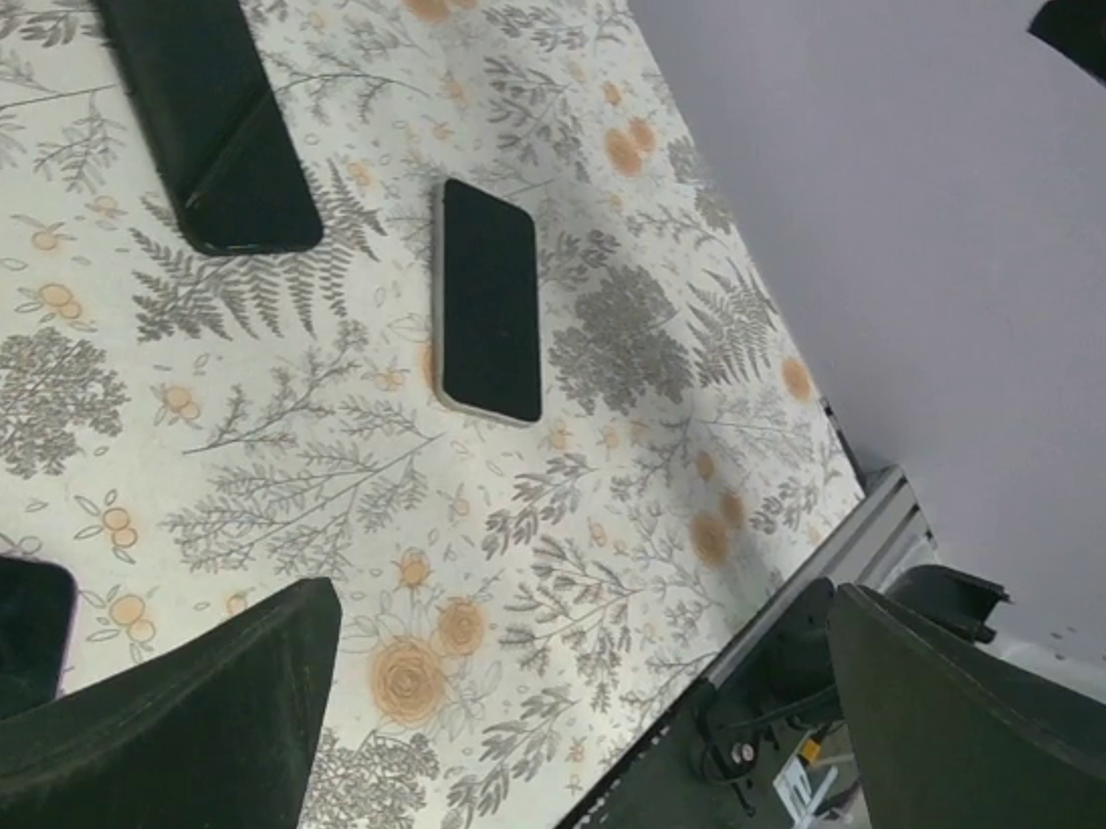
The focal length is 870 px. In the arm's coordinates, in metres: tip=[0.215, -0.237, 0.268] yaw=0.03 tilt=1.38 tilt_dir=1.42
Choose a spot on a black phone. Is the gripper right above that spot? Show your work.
Black phone: at (194, 73)
Spot straight below the gripper: (120, 756)
Error right in the picture ≈ -0.042 m, after correcting for the viewing angle (in raw pixels, the point is right of the landing spot)
Error up in the picture ≈ 0.314 m
Picture right, in the arm's axes = (cos(yaw), sin(yaw)) = (cos(0.03), sin(0.03)) = (1.000, 0.030)
Picture up, in the arm's axes = (-sin(yaw), cos(yaw)) = (-0.030, 1.000)
Move = error right × picture right + error up × picture up = -0.042 × (1.000, 0.030) + 0.314 × (-0.030, 1.000) = (-0.051, 0.313) m
New position = tip + move = (0.215, -0.237) + (-0.051, 0.313) = (0.164, 0.076) m
Length of the move = √((-0.051)² + 0.313²) = 0.317 m
Lined up (within 0.02 m)? 0.317 ≥ 0.02, so no
